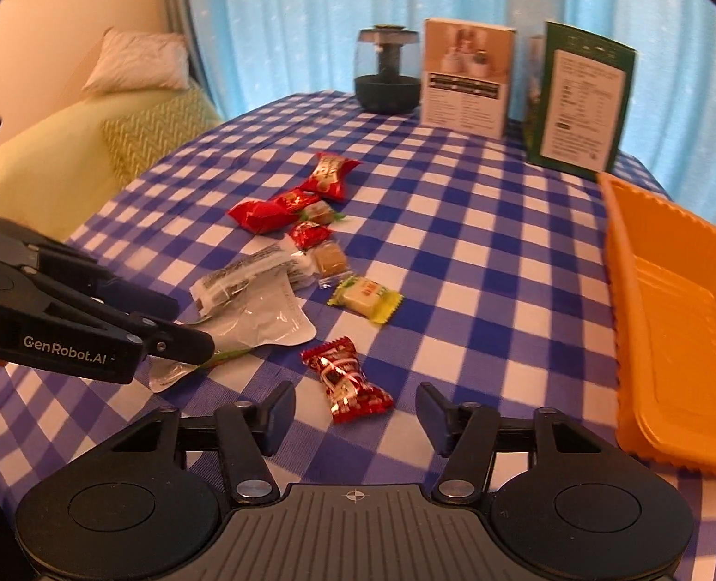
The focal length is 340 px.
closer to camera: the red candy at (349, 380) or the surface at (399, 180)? The red candy at (349, 380).
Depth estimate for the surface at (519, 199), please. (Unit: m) Approx. 0.330 m.
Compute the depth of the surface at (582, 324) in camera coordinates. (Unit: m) Approx. 0.213 m.
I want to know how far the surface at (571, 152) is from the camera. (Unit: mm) Approx. 366 mm.
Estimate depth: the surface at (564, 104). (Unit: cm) Approx. 32.9 cm.
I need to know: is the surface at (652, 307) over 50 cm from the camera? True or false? False.
